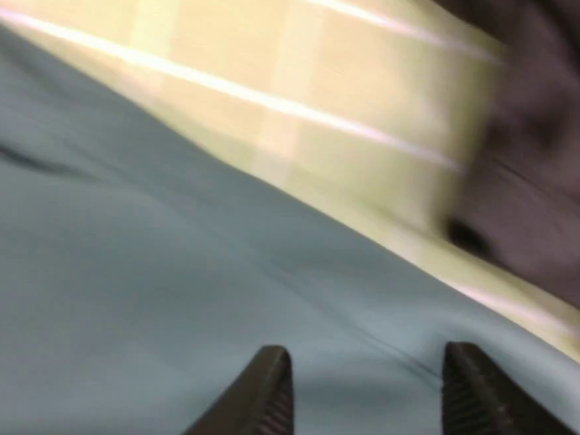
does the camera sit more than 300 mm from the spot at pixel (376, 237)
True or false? False.
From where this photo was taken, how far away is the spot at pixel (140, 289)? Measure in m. 0.191 m.
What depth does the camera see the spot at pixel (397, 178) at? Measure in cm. 19.3 cm.
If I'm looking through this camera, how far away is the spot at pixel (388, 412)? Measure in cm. 18.4 cm.
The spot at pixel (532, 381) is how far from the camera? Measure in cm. 18.4 cm.
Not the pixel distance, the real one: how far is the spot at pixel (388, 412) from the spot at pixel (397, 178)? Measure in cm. 7.5 cm.
